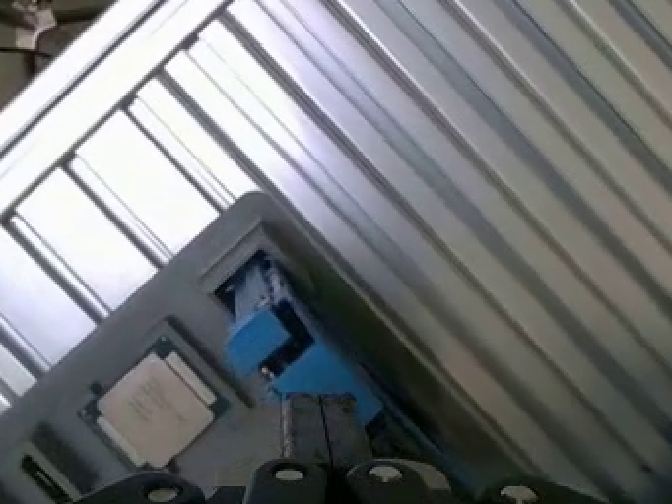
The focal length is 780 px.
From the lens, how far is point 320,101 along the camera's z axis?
35.7cm

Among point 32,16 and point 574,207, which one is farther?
point 32,16

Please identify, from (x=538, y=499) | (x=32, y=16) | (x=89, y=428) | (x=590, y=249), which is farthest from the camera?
(x=32, y=16)

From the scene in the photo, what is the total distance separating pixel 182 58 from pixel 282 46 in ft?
0.154

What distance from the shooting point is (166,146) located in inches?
13.88

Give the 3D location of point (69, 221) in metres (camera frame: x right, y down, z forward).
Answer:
(-0.124, -0.014, 0.352)

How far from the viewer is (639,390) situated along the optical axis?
39.1 cm

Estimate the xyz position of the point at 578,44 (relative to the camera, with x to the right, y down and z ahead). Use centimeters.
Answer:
(11.2, -9.7, 36.5)

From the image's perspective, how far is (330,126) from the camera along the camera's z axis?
35.9cm

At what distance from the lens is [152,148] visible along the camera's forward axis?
35.2cm

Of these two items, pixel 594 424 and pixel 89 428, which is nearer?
pixel 89 428

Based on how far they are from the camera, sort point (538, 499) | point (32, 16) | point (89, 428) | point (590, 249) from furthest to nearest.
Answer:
1. point (32, 16)
2. point (590, 249)
3. point (89, 428)
4. point (538, 499)

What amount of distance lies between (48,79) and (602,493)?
328 millimetres

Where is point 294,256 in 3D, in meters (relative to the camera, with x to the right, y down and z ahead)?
(-0.020, 0.002, 0.360)

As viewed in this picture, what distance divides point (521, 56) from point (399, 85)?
5.9 cm

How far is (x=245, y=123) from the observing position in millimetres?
355

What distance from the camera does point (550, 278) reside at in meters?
0.379

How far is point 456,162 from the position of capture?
14.43 inches

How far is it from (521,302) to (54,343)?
0.221 metres

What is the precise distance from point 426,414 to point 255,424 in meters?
0.081

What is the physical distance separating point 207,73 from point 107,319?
0.124 m

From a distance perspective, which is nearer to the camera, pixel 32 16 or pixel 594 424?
pixel 594 424

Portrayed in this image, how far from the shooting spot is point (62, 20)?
81.4cm
